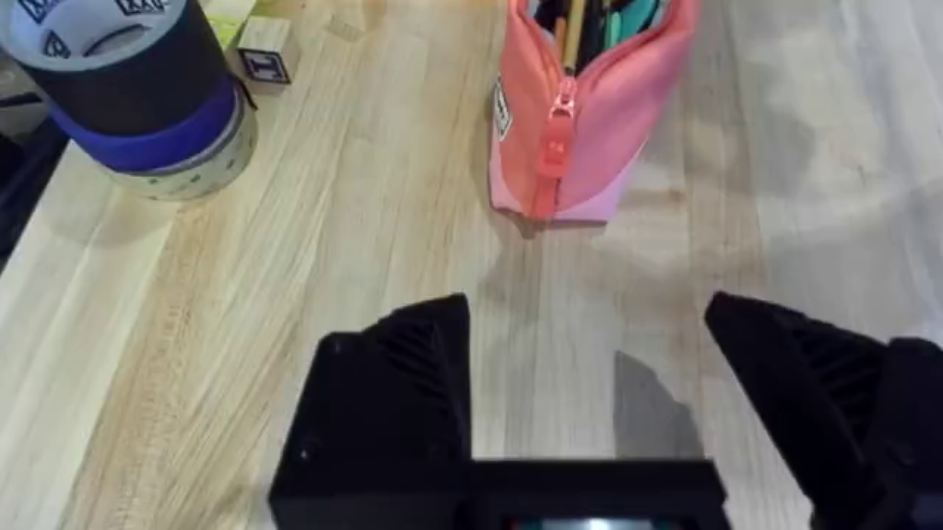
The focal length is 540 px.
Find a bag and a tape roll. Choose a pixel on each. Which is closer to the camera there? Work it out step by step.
Bag: pixel (575, 122), depth ≈ 26.7 cm
Tape roll: pixel (195, 177), depth ≈ 32.4 cm
Comparison: 26.7 < 32.4
Answer: bag
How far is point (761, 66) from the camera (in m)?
0.40
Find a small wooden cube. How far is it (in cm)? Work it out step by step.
Pixel: (270, 52)
Edge pixels: (239, 52), (300, 49)
Size in pixels = √((300 - 239)² + (52 - 49)²) = 61 px
Real size ≈ 4.1 cm
Distance = focal length × real size / size in pixels = 540 × 4.1 / 61 = 36.3 cm
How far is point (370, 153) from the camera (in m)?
0.36
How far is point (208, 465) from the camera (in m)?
0.27
